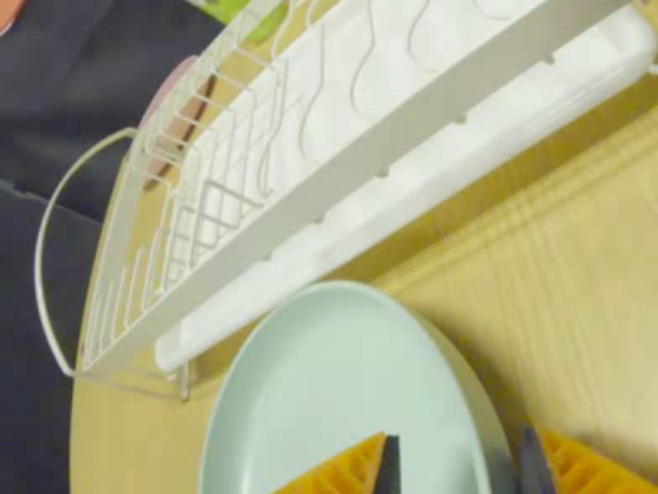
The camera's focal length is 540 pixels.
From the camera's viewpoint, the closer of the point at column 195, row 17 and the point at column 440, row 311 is the point at column 440, row 311.
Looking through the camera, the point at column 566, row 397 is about 14.3 centimeters away.
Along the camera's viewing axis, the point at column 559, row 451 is 11.5 centimeters out.
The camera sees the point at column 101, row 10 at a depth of 75.7 centimeters.
